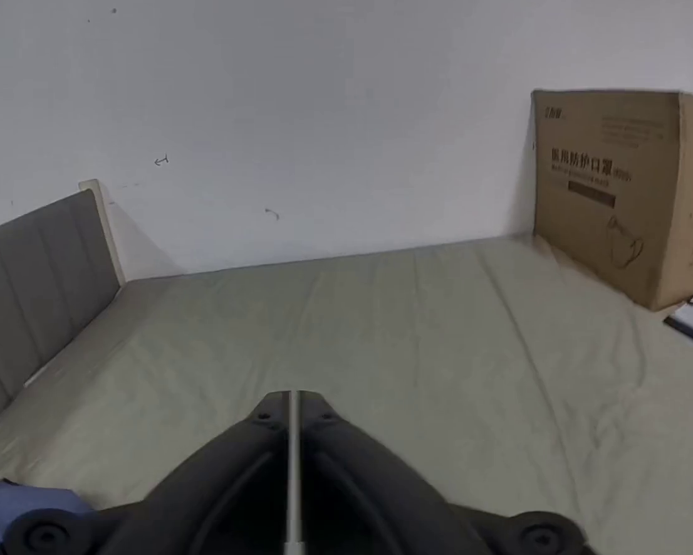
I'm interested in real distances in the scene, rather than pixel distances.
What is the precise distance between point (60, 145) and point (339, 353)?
1.140 meters

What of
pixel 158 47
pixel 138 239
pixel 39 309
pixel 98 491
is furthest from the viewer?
pixel 138 239

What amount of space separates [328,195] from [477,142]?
520 millimetres

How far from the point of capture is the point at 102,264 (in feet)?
3.146

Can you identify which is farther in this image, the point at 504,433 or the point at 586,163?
the point at 586,163

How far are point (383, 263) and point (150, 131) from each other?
835mm

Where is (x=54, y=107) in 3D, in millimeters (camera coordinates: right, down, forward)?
(-980, -564, 828)

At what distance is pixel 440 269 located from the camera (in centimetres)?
99.6

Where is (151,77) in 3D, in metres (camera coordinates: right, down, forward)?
(-0.583, -0.609, 0.857)

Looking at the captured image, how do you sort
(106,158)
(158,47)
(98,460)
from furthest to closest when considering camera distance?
1. (106,158)
2. (158,47)
3. (98,460)

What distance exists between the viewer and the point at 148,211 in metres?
1.034

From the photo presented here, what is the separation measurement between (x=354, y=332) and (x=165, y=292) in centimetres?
62.3

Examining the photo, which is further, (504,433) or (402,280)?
(402,280)

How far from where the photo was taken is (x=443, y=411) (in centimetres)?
52.9

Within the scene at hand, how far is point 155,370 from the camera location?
64.3 centimetres

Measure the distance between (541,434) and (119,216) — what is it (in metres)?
1.277

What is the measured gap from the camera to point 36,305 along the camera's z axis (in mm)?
639

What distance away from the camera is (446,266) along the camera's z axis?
100.1 cm

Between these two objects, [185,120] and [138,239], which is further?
[138,239]

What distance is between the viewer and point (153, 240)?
3.531 feet

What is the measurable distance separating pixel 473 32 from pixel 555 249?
73.2cm

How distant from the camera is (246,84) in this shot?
0.913m

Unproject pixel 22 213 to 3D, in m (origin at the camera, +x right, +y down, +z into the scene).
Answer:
(-1.225, -0.216, 0.957)
